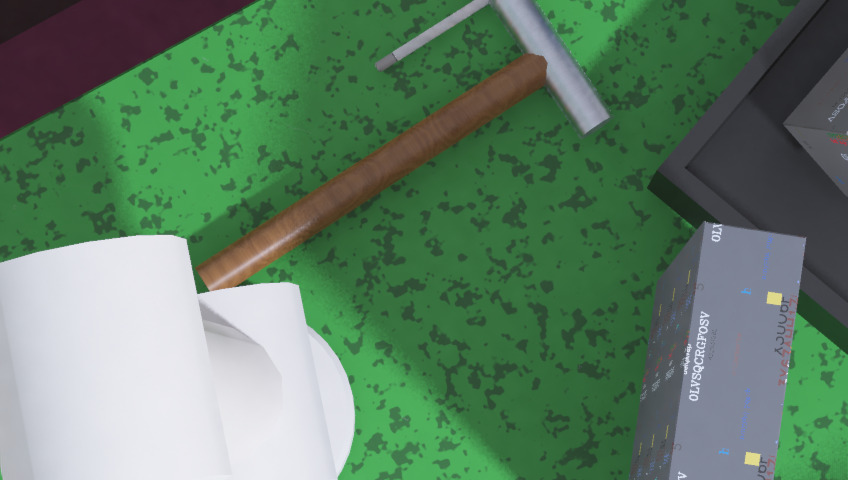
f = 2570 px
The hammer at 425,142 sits 1.68 m from the camera.
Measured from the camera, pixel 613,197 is 1.70 m away.
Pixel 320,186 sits 1.69 m from the camera.
